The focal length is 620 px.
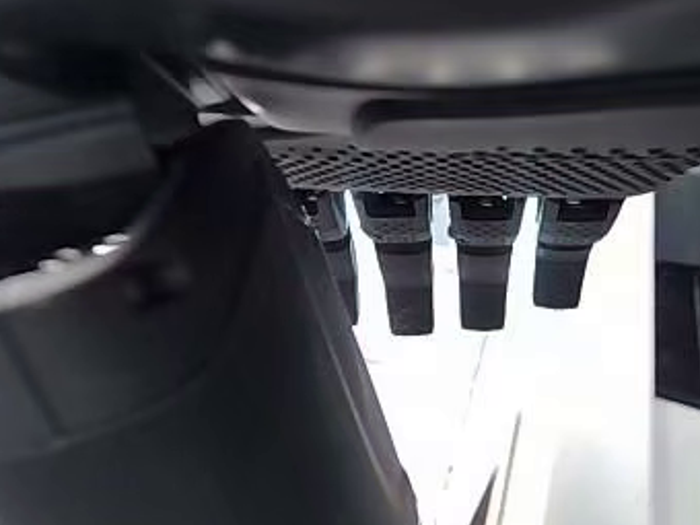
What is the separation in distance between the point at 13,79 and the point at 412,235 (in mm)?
106

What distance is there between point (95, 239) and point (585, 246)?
0.120 meters

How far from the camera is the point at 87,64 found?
0.058m

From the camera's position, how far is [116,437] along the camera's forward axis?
55 millimetres

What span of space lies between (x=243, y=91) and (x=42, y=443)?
0.112 feet

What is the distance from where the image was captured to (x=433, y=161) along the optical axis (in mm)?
88

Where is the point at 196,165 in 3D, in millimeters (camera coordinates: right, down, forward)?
(-14, -9, 61)

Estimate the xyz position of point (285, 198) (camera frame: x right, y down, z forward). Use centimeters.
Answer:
(-0.7, -0.7, 6.9)

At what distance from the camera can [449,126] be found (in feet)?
0.207

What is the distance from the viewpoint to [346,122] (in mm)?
64

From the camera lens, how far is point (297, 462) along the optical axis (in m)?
0.063

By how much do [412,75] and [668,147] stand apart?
3.1 cm

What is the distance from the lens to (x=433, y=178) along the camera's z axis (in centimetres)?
9.5

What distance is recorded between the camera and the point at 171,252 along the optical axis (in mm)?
55

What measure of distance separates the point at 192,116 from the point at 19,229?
0.71 inches

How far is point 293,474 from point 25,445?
0.073ft

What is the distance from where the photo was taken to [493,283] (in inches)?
6.56

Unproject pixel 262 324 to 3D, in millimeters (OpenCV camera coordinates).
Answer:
(-8, 6, 60)
